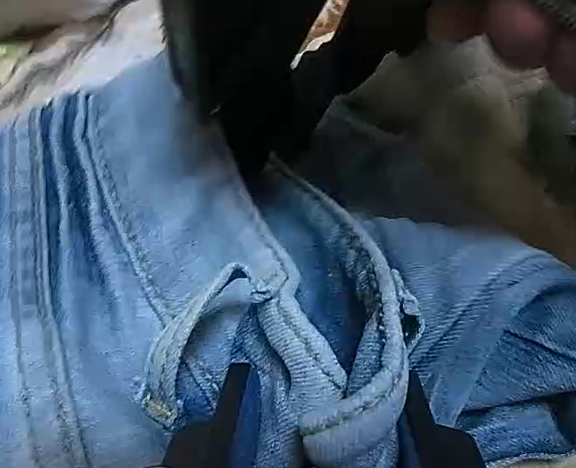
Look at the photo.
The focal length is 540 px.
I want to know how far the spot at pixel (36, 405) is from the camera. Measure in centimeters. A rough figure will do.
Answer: About 11 centimeters.
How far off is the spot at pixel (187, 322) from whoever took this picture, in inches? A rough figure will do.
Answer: About 4 inches.
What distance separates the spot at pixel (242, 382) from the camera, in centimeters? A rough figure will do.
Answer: About 10 centimeters.
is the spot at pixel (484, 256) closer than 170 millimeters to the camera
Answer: Yes.
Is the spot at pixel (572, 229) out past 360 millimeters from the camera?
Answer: No.
